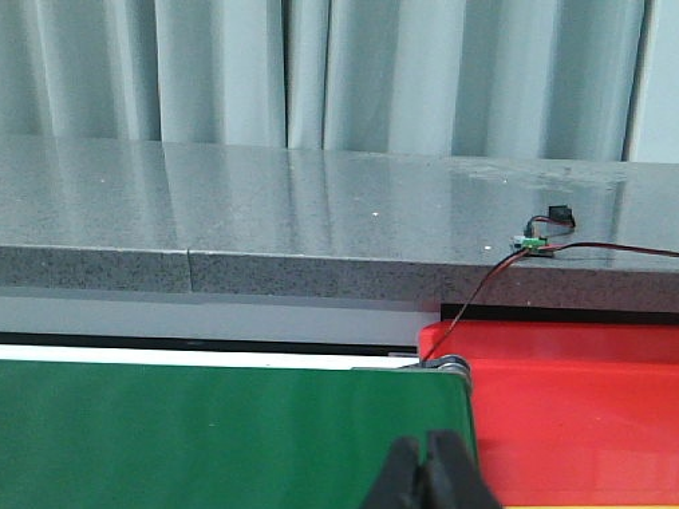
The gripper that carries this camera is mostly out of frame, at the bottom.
forward gap from the gripper tips along the tool axis to the red tray at pixel (639, 415): 36 centimetres
the red tray at pixel (639, 415) left/right from fingers: right 17 centimetres
